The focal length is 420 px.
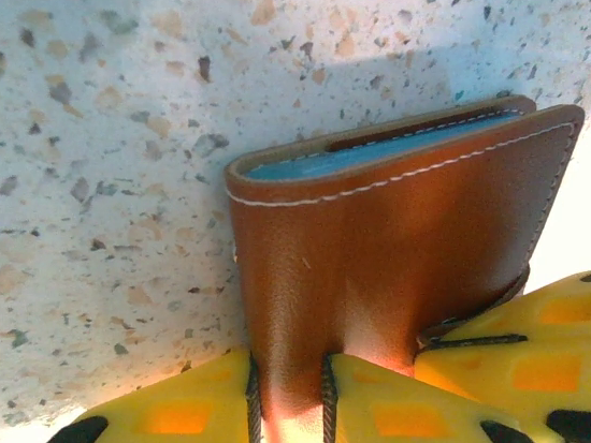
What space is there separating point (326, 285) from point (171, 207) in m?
0.030

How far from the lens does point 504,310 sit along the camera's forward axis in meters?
0.095

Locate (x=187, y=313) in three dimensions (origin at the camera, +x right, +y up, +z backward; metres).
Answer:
(-0.021, -0.018, -0.081)

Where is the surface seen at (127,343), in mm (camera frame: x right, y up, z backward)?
(-32, -23, -77)

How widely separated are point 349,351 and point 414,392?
0.059ft

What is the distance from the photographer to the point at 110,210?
0.214 ft

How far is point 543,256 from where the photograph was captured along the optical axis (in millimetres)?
143

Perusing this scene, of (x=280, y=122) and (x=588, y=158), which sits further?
(x=588, y=158)

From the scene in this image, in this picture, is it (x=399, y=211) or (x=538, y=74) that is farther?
(x=538, y=74)

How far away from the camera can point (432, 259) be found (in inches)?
3.30

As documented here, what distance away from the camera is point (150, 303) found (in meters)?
0.076

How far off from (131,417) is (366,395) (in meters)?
0.038

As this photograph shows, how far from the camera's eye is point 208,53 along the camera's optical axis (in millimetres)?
62

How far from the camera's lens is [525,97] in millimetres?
97

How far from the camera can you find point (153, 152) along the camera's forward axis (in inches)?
2.54

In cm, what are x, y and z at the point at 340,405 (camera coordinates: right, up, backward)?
(0.7, -3.0, -6.7)

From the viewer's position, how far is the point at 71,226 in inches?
2.49

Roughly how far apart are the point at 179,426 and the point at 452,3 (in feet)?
0.300

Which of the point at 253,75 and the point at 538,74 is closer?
the point at 253,75

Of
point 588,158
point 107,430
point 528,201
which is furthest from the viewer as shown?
point 588,158

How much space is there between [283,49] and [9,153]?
43 mm

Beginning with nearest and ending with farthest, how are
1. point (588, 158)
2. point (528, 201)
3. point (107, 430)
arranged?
point (107, 430), point (528, 201), point (588, 158)

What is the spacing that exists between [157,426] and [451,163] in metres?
0.066
